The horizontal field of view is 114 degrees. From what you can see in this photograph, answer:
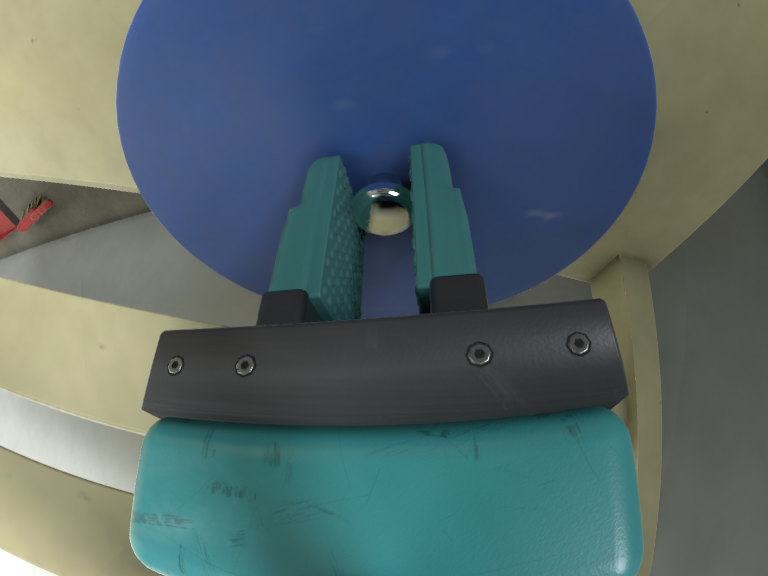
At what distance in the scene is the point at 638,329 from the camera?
0.271 metres

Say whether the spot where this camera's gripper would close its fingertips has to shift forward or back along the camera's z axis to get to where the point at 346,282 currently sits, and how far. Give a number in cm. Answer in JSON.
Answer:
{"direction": "back", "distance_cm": 2.1}

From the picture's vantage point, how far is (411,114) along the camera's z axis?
10.5 cm

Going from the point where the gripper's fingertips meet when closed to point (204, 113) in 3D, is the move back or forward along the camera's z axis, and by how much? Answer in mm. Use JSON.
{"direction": "back", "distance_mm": 24}

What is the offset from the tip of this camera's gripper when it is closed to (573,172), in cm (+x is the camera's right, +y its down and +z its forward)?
(6.7, -0.9, -0.7)

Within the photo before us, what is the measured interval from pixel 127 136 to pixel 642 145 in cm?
18.1

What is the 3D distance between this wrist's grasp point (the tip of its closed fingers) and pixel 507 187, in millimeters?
43

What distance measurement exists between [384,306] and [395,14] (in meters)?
0.142

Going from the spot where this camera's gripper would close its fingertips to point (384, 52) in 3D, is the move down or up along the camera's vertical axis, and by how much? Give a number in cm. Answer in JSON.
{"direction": "up", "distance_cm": 3.1}

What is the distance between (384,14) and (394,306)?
0.464ft

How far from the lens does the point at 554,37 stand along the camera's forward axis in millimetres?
82

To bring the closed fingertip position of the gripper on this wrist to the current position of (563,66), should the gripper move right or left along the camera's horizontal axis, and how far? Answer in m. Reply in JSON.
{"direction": "right", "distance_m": 0.051}

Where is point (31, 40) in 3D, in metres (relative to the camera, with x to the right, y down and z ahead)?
(-0.211, -0.148, 0.126)

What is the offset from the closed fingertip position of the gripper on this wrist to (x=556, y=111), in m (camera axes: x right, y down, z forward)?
(0.052, -0.022, -0.026)

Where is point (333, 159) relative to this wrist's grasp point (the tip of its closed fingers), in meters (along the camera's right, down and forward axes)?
(-0.016, -0.007, -0.015)

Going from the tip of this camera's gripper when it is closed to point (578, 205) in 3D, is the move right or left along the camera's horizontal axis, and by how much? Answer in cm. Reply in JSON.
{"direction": "right", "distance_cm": 7.5}

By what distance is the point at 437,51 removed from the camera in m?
0.088

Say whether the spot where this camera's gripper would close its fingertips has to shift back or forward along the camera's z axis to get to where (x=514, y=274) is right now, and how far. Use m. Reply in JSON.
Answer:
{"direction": "forward", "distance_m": 0.045}

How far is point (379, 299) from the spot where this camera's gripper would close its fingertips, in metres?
0.075

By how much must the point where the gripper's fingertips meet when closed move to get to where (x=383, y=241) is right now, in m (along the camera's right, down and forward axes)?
(-0.001, 0.013, 0.026)
